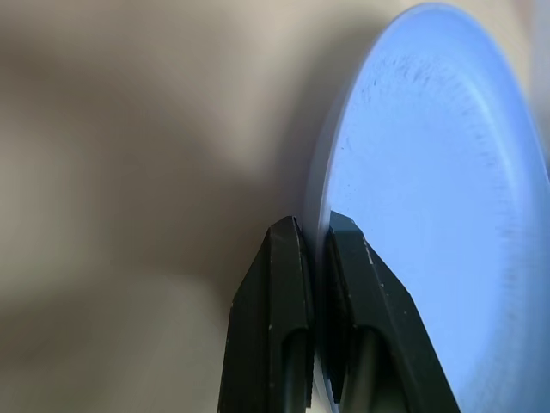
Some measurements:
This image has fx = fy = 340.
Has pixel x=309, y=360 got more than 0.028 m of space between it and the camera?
Yes.
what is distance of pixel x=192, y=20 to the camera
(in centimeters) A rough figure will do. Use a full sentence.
Looking through the camera, pixel x=192, y=20 is about 10 cm away.
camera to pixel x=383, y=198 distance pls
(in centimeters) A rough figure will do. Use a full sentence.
Pixel x=383, y=198 sits 13 cm from the camera.
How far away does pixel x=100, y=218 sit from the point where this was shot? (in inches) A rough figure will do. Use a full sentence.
In camera coordinates, pixel x=100, y=218 has a depth of 3 in.
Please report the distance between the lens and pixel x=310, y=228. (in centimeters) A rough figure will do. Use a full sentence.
From the viewpoint of this photo, pixel x=310, y=228 is 8 cm away.
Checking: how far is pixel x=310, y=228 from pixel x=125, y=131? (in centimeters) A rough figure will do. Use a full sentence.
Pixel x=310, y=228 and pixel x=125, y=131 are 5 cm apart.
